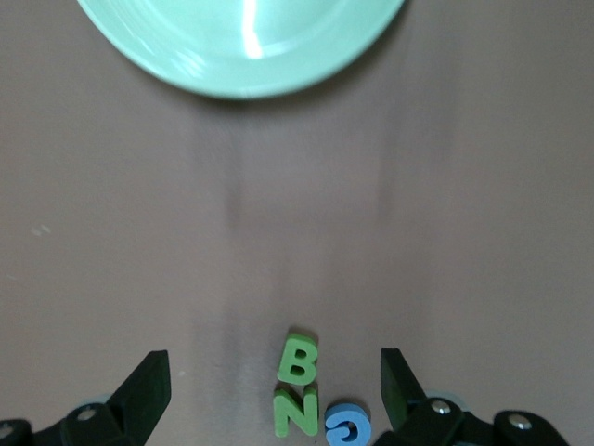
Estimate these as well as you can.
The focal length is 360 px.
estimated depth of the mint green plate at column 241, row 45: 0.211 metres
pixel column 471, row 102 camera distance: 0.220 metres
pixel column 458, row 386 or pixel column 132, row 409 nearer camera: Pixel column 132, row 409
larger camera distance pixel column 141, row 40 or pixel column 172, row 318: Pixel column 172, row 318
